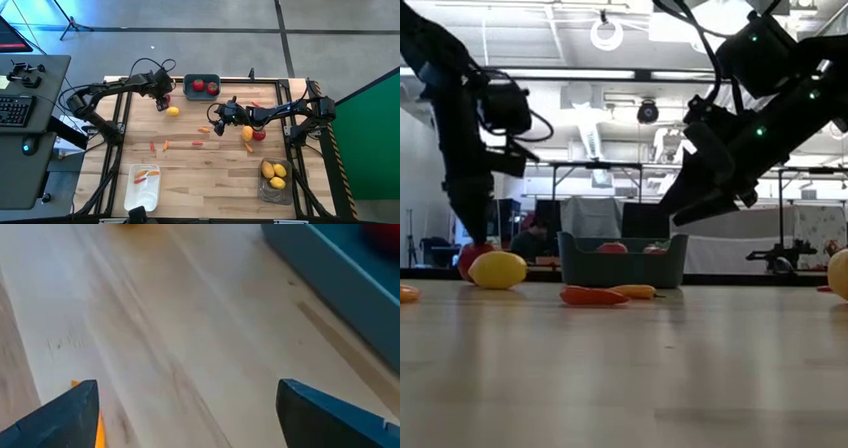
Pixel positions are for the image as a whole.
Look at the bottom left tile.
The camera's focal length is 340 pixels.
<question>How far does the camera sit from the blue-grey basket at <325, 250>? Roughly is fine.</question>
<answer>Around 20 cm</answer>
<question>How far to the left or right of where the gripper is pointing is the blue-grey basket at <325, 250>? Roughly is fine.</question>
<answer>Right by 9 cm</answer>
